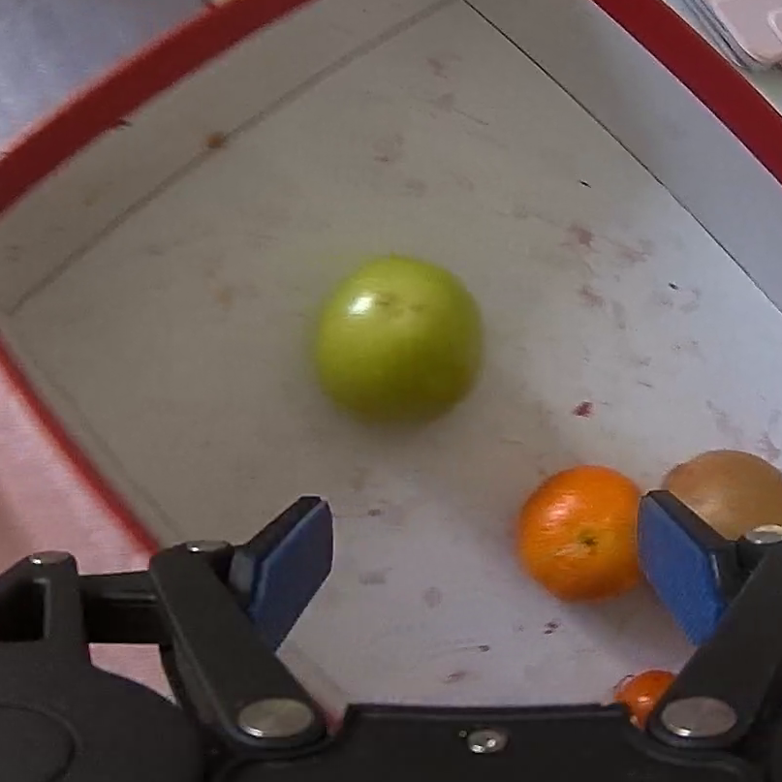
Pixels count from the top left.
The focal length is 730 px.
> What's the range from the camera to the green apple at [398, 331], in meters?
That's 0.182 meters.
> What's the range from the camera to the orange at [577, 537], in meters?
That's 0.194 meters.
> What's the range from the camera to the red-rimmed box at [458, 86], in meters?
That's 0.263 meters.
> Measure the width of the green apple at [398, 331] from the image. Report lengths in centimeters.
Looks like 4.4 centimeters.
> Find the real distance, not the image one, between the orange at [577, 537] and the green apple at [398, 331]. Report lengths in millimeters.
My estimate is 75 millimeters.
